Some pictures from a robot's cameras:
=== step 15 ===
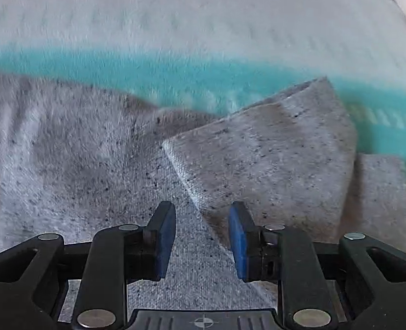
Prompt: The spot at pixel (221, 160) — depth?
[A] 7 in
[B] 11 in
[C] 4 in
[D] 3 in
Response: A

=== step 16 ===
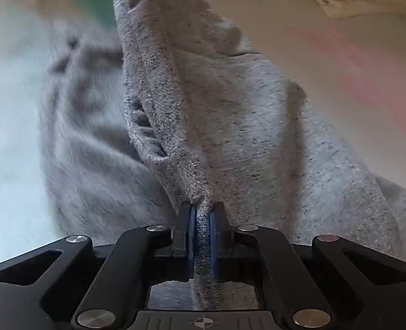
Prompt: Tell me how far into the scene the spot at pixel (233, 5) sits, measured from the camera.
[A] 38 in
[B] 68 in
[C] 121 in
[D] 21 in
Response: D

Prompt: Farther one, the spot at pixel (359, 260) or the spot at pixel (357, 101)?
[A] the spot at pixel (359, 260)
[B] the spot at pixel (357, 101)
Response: B

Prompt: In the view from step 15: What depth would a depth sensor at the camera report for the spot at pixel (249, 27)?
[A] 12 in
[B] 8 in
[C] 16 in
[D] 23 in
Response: A

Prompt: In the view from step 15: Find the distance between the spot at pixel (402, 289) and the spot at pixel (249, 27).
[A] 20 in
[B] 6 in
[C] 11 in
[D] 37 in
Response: C

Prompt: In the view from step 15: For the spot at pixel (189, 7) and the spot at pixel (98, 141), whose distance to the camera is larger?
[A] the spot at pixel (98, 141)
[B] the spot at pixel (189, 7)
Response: B

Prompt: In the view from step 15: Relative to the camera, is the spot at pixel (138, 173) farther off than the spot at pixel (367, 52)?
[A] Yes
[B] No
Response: B

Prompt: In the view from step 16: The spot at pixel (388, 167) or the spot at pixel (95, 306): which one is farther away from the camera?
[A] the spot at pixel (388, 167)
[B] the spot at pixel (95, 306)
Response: A

